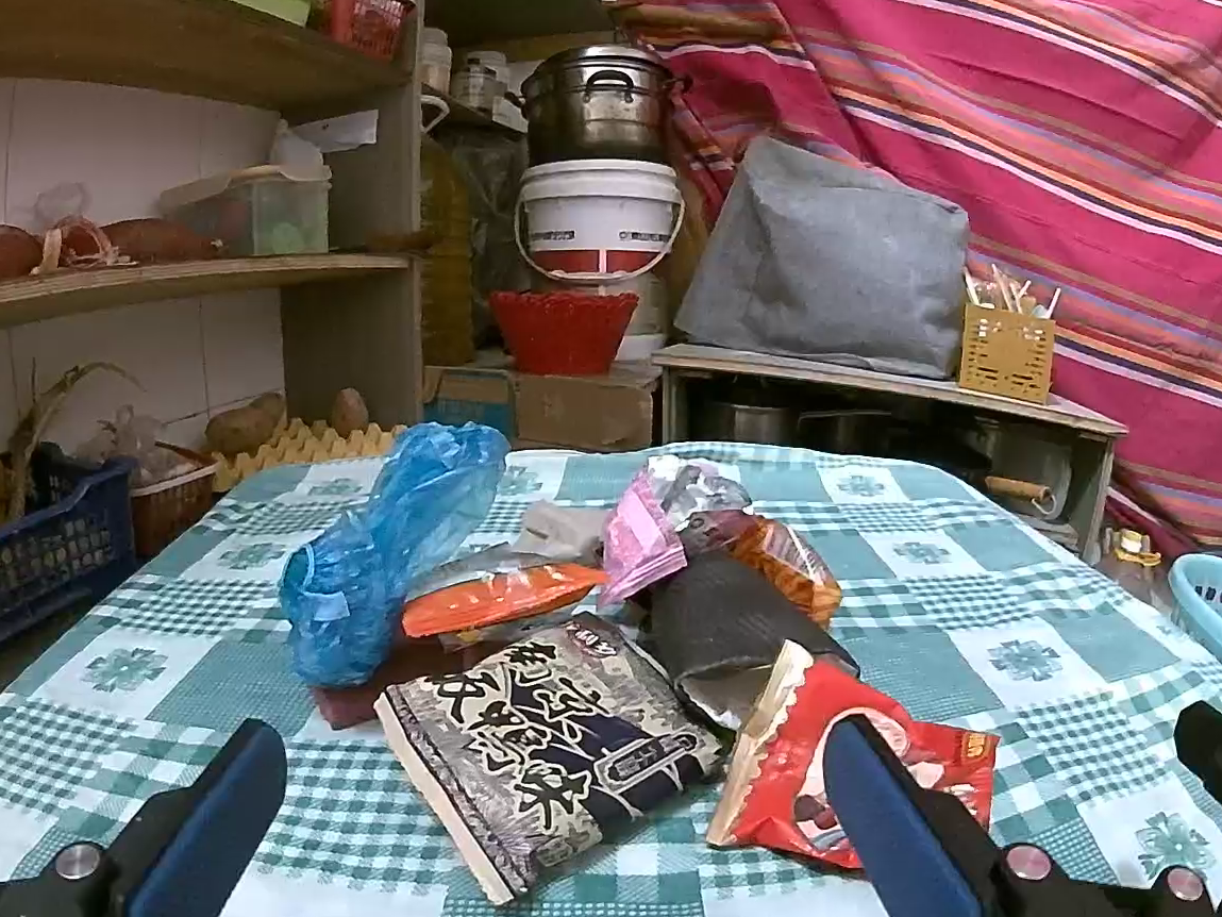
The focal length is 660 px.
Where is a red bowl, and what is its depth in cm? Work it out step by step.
Pixel: (563, 328)
Opposite edges: (500, 332), (625, 332)
Size in pixels = 625 - 500 = 125 px
Real size ≈ 19.3 cm
Distance from the camera = focal length · real size / size in pixels = 660 · 19.3 / 125 = 101.9 cm
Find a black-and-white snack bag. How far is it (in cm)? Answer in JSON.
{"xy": [552, 759], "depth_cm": 21.0}
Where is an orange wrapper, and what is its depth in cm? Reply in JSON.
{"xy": [499, 599], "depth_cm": 26.8}
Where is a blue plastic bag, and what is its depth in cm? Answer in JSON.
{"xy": [392, 556], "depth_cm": 25.3}
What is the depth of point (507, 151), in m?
1.176
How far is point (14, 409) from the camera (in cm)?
55.1
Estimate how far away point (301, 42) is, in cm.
57.9
